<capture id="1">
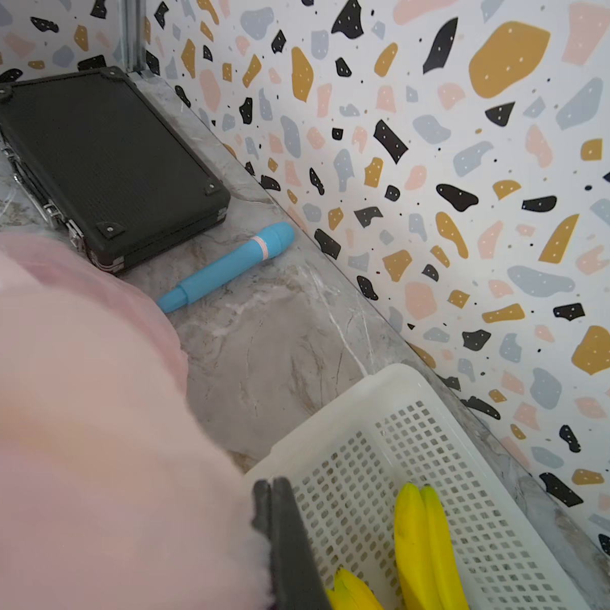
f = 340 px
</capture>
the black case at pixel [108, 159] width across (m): 0.299
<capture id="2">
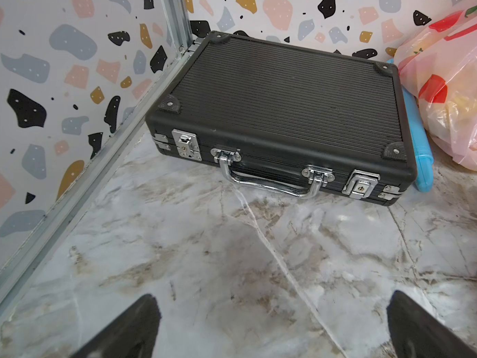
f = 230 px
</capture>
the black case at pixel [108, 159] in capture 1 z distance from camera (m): 0.459
